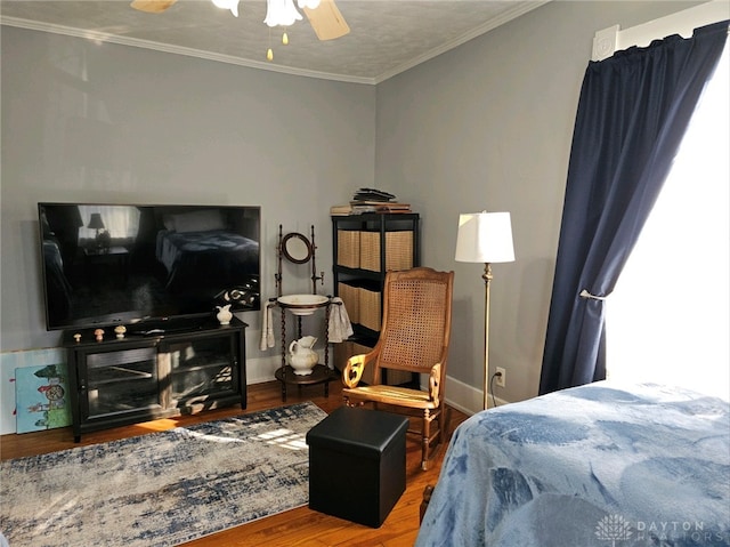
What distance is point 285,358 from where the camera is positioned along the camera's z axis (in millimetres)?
4164

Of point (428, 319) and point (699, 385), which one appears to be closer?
point (699, 385)

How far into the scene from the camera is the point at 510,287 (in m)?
3.12

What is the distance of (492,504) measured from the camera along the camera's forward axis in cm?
145

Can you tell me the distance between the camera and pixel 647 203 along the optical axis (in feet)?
7.22

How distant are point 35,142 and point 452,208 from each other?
111 inches

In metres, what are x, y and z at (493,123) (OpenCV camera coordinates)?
(0.82, -0.96, 3.19)

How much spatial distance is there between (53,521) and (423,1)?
127 inches

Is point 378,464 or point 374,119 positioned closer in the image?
point 378,464

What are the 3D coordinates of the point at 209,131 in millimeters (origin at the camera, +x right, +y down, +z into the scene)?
(-1191, -1082, 3814)

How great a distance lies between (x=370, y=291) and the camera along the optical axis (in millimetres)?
3908

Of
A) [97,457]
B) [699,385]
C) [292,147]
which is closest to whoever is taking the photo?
[699,385]

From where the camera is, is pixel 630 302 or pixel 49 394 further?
pixel 49 394

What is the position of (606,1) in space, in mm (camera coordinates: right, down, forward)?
(1200, -1350, 2479)

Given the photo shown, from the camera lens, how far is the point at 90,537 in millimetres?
2146

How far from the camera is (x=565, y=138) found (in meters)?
2.72

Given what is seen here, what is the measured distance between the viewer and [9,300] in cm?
326

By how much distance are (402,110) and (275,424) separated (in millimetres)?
2641

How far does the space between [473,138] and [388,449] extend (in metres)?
2.13

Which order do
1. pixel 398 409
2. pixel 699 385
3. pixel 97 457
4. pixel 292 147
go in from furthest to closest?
1. pixel 292 147
2. pixel 398 409
3. pixel 97 457
4. pixel 699 385

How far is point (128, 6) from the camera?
2.91 metres

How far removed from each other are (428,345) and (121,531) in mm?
1946

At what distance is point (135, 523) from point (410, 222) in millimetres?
2659
